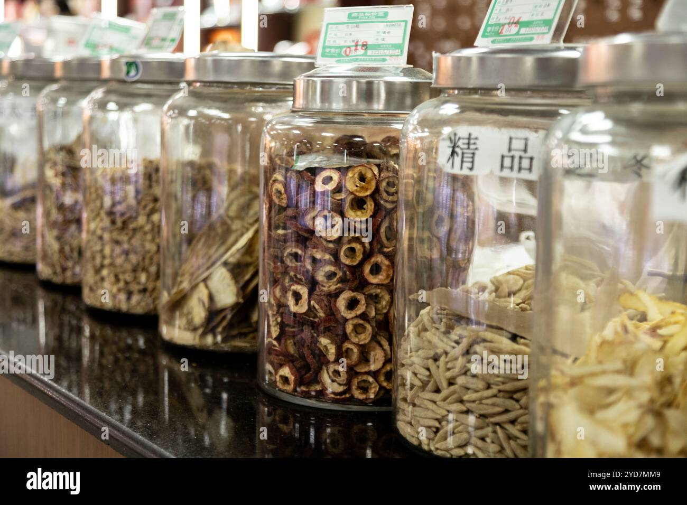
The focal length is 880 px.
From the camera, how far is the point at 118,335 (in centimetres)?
127

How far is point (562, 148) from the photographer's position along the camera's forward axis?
0.60m

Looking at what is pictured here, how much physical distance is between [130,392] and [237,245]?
0.22 meters

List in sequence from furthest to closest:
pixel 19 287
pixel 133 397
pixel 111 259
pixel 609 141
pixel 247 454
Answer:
pixel 19 287 > pixel 111 259 > pixel 133 397 > pixel 247 454 > pixel 609 141

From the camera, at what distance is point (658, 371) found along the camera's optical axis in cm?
58

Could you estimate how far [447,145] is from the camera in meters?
0.75

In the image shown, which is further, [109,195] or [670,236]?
[109,195]

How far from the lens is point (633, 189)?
0.58 metres

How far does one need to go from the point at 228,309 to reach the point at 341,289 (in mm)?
255

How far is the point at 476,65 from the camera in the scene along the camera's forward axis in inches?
28.8

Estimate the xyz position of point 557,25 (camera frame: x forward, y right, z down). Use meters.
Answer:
(0.74, 0.18, -0.19)

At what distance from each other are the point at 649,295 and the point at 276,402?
0.46m

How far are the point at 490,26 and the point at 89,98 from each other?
0.81 meters

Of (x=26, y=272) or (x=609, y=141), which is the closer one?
(x=609, y=141)

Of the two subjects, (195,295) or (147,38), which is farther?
(147,38)

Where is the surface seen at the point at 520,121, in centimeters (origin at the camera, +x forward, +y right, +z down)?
(72, 15, -11)

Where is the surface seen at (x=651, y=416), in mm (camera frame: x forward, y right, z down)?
(576, 203, 108)

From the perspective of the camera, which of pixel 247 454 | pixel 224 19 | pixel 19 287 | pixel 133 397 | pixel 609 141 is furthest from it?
pixel 224 19

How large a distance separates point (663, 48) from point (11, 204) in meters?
1.45

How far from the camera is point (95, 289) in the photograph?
135 centimetres

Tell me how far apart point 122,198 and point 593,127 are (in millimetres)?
873

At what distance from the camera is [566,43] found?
0.72 metres

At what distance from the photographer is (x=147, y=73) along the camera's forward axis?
129 cm
